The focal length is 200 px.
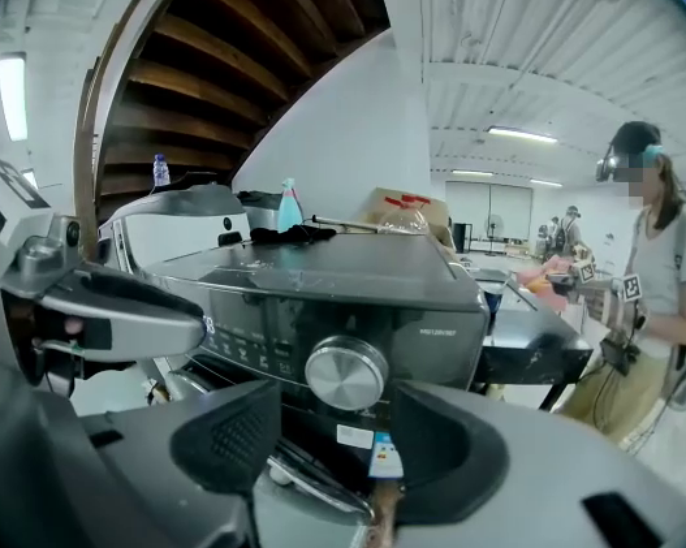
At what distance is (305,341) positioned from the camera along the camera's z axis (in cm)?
16.0

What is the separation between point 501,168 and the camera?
13.508ft

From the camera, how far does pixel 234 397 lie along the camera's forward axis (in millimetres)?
60

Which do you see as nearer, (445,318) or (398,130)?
(445,318)

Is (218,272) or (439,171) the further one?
(439,171)

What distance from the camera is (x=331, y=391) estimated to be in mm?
142

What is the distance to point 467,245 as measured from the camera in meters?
5.516

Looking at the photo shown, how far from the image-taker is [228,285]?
178 millimetres

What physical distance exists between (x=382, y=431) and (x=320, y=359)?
0.108 m

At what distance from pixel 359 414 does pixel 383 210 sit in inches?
53.79

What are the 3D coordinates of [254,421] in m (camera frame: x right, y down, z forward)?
(-0.035, 0.059, 0.063)

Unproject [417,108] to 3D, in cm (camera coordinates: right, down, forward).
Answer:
(70.3, -154.3, 148.3)

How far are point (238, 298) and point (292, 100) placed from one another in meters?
1.878

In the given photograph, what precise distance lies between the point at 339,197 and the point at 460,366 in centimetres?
159.8

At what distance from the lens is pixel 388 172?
4.744 feet

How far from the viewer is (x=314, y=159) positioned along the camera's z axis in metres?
1.499

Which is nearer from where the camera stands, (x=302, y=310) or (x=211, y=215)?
(x=302, y=310)

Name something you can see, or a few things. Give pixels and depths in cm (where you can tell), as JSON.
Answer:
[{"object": "dark control panel", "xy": [258, 333], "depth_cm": 17.4}, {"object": "person", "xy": [647, 280]}]
